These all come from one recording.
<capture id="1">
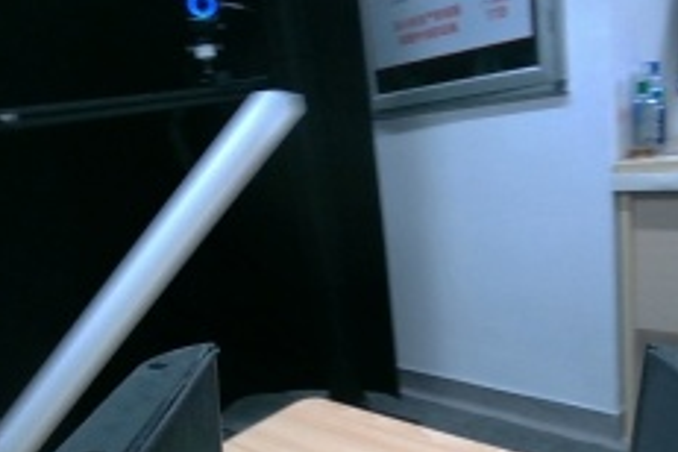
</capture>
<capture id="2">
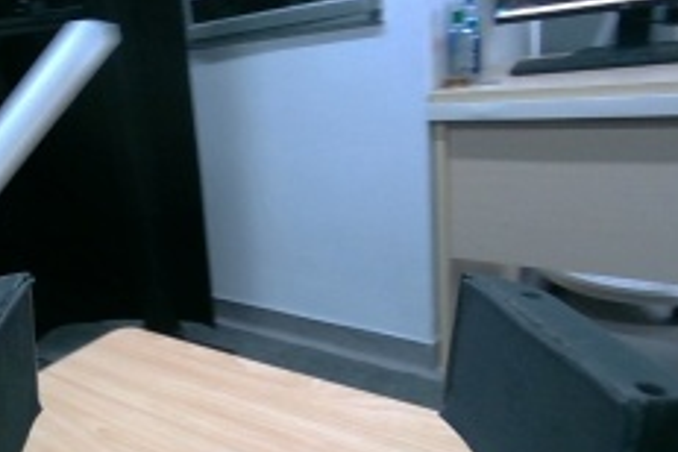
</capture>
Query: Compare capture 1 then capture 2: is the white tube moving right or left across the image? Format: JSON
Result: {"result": "left"}
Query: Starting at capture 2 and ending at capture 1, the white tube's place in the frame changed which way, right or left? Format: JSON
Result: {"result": "right"}
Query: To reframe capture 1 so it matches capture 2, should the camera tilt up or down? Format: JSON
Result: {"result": "down"}
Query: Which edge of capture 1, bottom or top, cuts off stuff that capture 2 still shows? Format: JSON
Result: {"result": "bottom"}
